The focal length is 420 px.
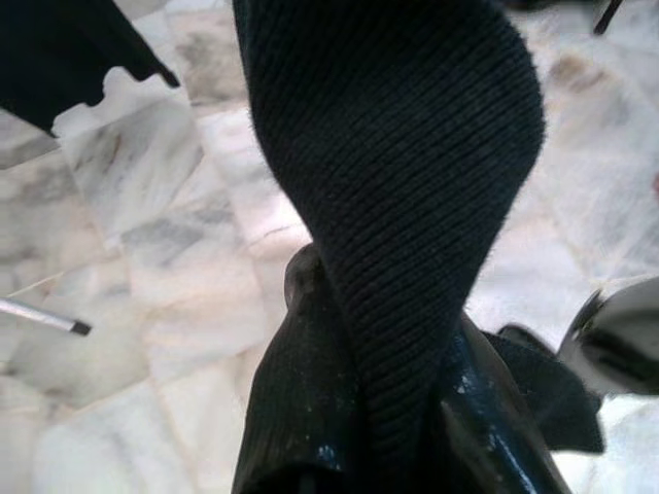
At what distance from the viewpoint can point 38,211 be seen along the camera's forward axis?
97.3cm

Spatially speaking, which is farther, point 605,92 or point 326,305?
point 605,92

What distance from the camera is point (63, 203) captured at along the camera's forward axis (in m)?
0.972

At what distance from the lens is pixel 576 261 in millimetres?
782

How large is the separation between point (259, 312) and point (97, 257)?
0.398 metres

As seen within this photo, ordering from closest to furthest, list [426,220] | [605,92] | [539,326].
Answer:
[426,220]
[539,326]
[605,92]

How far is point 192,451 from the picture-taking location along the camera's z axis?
777 millimetres

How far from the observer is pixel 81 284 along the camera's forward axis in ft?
2.953

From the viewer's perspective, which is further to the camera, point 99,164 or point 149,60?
point 99,164

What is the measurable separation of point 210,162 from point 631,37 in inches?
39.05

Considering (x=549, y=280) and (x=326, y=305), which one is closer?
(x=326, y=305)

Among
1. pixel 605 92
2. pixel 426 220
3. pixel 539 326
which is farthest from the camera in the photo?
pixel 605 92

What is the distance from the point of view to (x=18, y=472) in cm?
81.1

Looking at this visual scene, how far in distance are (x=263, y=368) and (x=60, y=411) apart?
98.6 cm

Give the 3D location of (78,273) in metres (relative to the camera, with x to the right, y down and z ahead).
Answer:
(-0.558, 0.058, 0.909)

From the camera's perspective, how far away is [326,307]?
66mm

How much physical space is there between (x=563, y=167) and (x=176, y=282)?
33.07 inches

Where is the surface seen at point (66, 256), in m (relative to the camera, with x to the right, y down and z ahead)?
(-0.596, 0.022, 0.925)

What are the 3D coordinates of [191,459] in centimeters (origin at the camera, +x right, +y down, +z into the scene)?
(-26.5, 39.8, 77.3)

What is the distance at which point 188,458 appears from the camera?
775 mm

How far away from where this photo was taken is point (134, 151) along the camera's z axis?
0.993 metres

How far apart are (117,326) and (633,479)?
965 millimetres

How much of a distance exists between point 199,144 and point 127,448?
0.658 metres
